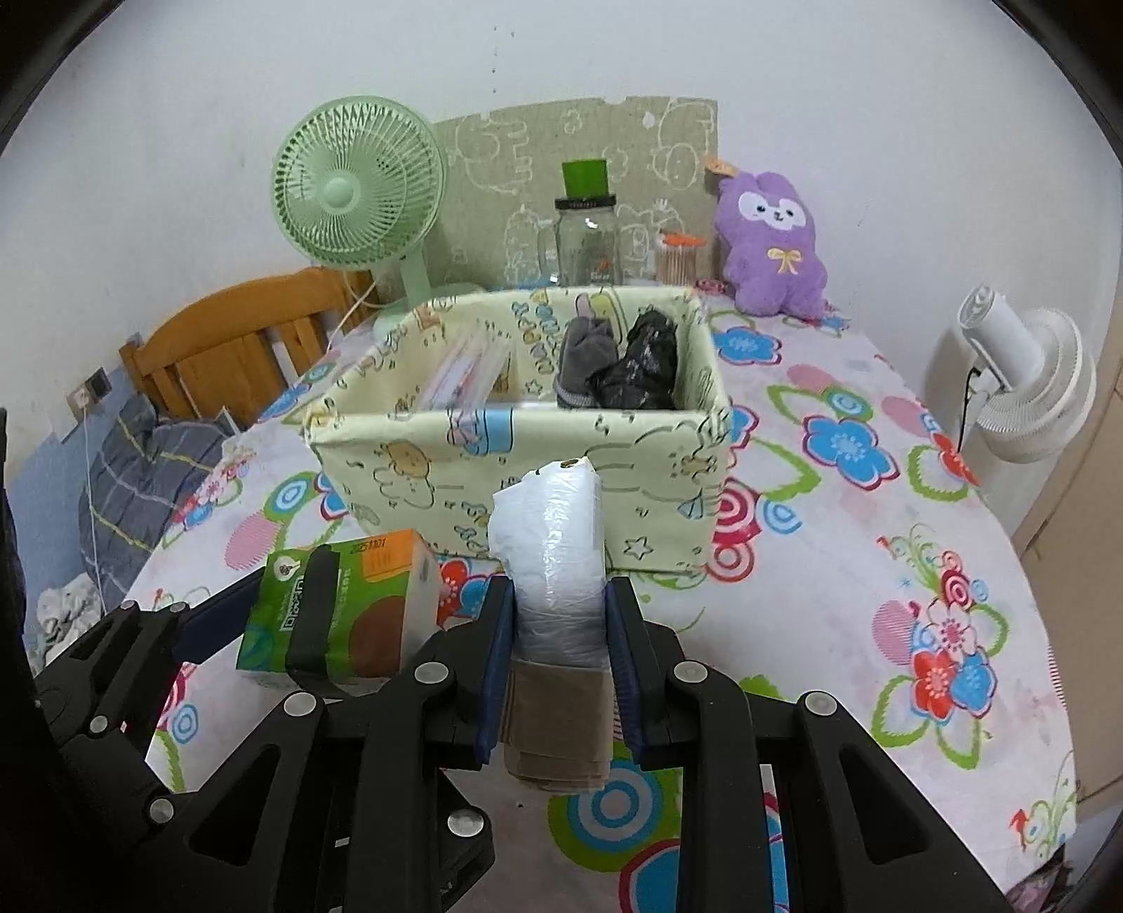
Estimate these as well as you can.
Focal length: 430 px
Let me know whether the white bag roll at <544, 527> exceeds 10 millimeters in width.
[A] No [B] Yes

[B]

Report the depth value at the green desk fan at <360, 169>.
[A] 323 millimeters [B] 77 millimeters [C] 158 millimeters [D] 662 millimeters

[A]

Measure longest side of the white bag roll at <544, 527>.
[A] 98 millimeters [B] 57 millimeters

[B]

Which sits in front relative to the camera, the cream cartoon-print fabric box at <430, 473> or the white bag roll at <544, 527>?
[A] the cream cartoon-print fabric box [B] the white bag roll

[B]

